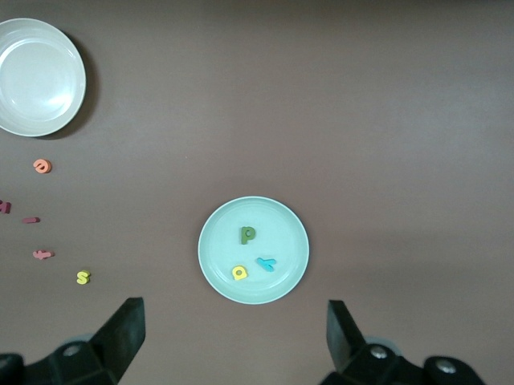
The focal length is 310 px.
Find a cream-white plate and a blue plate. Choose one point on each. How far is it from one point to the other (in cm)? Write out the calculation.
Cream-white plate: at (42, 66), depth ≈ 55.7 cm
Blue plate: at (254, 241), depth ≈ 57.3 cm
Gap across the image ≈ 49.9 cm
Depth gap = 57.3 - 55.7 = 1.6 cm
Total distance = sqrt(gap across the image^2 + depth gap^2) = sqrt(49.9^2 + 1.6^2) = 49.9 cm
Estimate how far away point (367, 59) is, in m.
0.547
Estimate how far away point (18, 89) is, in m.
0.562
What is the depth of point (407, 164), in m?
0.561
